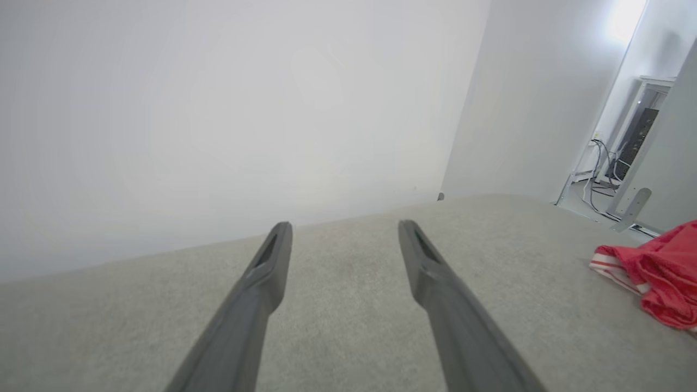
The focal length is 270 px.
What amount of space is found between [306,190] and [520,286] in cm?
36.5

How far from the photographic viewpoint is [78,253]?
358 mm

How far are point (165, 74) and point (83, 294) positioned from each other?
26.5 centimetres

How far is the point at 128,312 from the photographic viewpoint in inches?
8.50

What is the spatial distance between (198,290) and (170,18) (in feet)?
1.04

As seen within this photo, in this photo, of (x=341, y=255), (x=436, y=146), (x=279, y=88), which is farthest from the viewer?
(x=436, y=146)

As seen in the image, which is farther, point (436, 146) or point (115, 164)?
point (436, 146)

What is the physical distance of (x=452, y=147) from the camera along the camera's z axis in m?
0.68

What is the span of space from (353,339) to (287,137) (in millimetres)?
339

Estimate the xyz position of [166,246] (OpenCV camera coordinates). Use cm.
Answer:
(-28.4, 9.7, 41.7)

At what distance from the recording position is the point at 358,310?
0.756ft

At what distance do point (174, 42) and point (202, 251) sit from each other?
0.26 m

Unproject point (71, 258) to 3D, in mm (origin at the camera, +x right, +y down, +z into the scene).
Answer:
(-382, 103, 355)

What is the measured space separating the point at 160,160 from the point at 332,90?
284 millimetres

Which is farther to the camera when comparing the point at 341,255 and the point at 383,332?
the point at 341,255

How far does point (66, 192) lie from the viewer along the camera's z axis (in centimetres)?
32.9

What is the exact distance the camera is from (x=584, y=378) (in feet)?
0.62

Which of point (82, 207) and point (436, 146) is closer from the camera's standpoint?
point (82, 207)

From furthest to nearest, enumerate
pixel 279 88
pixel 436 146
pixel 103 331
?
1. pixel 436 146
2. pixel 279 88
3. pixel 103 331

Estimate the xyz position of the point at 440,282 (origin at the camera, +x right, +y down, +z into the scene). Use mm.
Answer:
(27, 28, 77)

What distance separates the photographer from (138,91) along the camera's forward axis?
0.33 metres

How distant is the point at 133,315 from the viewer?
21.4 cm

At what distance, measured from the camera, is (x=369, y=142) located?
1.807 ft
